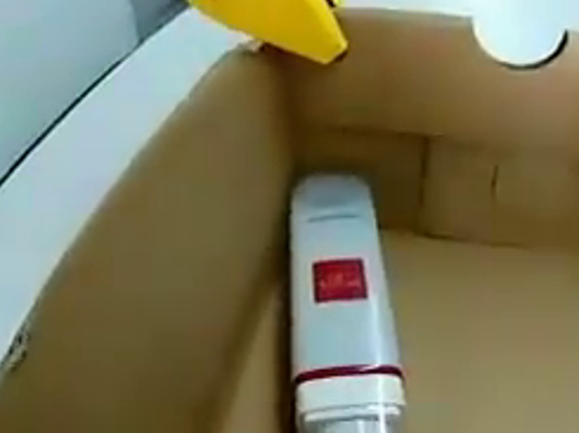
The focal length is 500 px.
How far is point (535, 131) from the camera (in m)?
0.15
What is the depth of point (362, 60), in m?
0.14
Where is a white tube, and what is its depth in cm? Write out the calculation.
Position in the image: (348, 372)
Endpoints: (294, 356), (398, 350)
Apparent span = sqrt((398 - 294)^2 + (356 - 350)^2) = 104 px
True span ≈ 2.6 cm
Distance from the camera = focal length * true span / apparent span = 500 * 2.6 / 104 = 12.5 cm
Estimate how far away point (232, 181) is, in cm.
12.7
